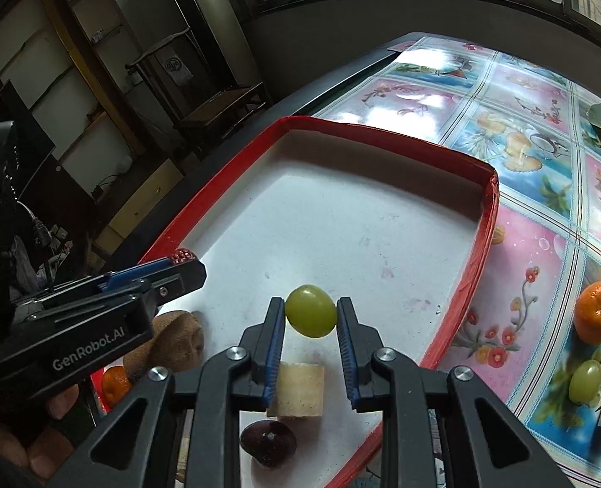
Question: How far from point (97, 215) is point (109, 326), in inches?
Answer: ~72.7 in

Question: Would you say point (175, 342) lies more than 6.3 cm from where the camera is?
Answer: yes

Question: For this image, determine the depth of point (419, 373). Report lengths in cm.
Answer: ~6.4 cm

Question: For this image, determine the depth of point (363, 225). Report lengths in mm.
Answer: ~170 mm

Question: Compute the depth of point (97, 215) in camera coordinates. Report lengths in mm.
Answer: ~1347 mm

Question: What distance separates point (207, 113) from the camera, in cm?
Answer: ~115.5 cm

